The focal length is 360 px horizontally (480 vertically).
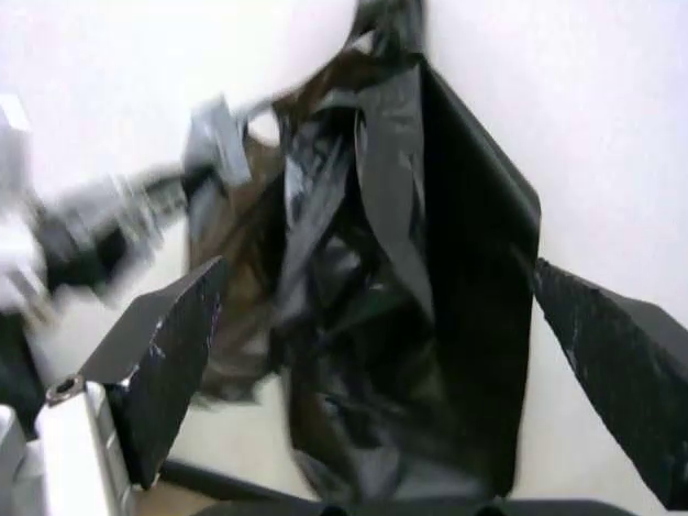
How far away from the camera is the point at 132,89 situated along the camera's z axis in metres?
0.480

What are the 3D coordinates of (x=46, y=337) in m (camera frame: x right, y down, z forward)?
(-0.594, 0.119, 0.695)

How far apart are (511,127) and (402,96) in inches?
4.84

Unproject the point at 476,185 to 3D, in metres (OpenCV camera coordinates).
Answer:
(0.127, -0.052, 0.344)

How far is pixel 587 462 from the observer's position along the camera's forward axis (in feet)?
1.451

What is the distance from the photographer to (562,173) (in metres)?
0.366

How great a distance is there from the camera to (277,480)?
62.1 cm

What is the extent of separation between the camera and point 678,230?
35.0 centimetres

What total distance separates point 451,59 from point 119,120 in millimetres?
450

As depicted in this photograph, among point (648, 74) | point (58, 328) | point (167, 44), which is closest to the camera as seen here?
point (648, 74)

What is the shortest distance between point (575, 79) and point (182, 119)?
456mm

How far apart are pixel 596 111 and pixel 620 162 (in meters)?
0.045

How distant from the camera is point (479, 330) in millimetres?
380

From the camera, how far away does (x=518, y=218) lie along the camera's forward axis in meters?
0.333

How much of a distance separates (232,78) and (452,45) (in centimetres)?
25.8

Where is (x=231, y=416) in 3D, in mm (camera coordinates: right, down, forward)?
(-194, 205, 609)

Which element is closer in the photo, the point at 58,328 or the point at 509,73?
the point at 509,73

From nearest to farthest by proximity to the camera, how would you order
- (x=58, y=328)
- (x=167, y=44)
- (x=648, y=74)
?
(x=648, y=74), (x=167, y=44), (x=58, y=328)

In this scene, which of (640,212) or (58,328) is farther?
(58,328)

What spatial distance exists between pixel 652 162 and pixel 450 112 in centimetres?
19.8

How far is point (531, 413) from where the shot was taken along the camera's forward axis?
17.54 inches

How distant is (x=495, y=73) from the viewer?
35.8 cm

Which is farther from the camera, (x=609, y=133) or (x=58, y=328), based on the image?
(x=58, y=328)
